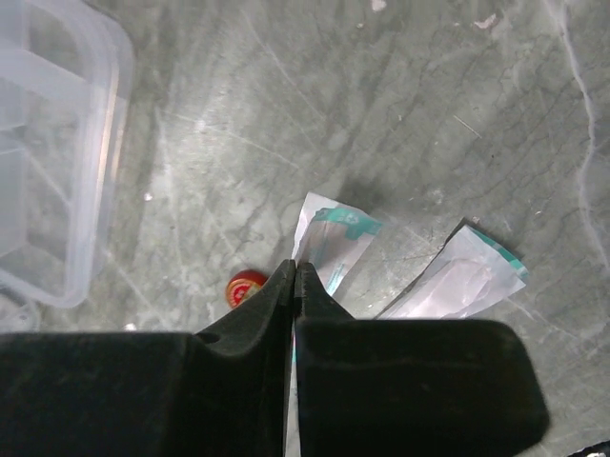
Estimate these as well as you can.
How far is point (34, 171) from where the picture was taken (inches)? About 7.8 inches
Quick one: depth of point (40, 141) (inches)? About 7.4 inches
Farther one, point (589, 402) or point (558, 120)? Point (589, 402)
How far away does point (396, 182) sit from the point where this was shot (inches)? About 5.9 inches
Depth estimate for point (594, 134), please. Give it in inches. About 5.0 inches
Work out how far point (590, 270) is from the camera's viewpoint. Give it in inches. About 5.8 inches
